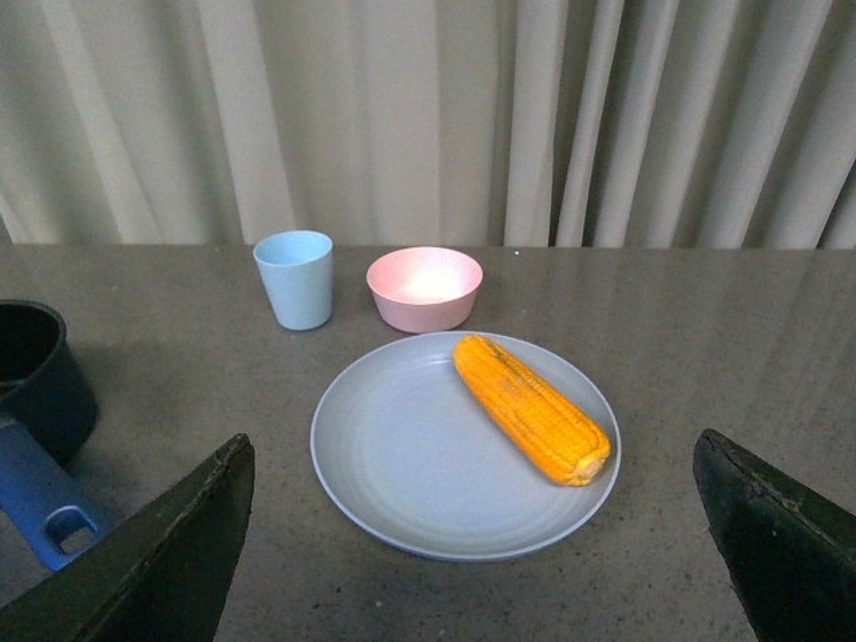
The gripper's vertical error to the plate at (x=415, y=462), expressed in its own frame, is two hundred fourteen millimetres down.
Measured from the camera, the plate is three hundred ninety-five millimetres away.
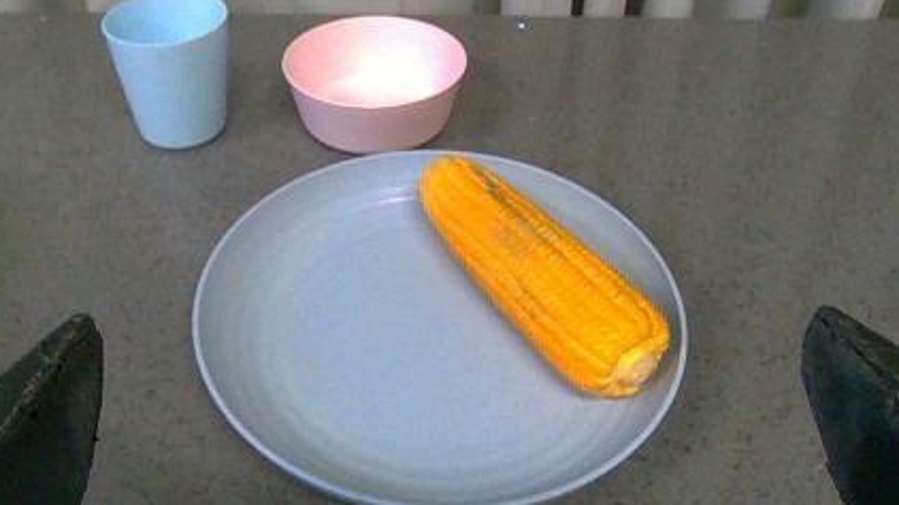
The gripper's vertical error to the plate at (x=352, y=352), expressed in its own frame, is two hundred fifteen millimetres down.
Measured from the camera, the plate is three hundred ninety-eight millimetres away.
